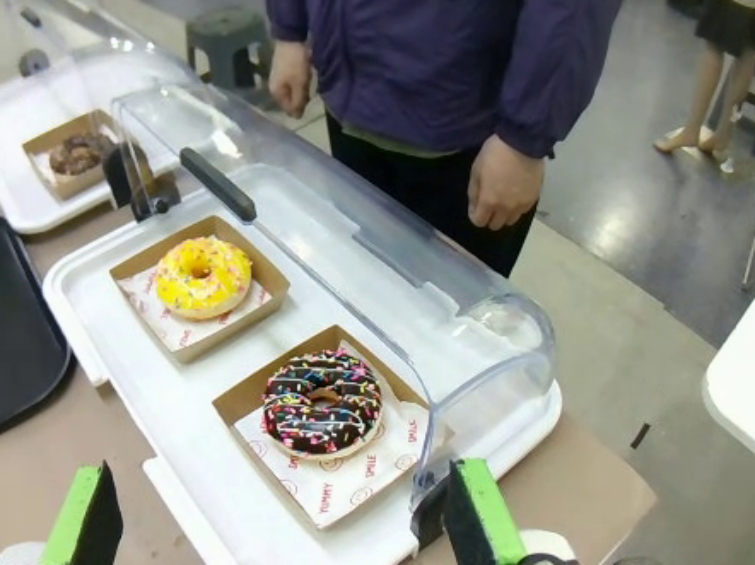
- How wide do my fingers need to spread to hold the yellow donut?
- The yellow donut: about 9.0 cm.
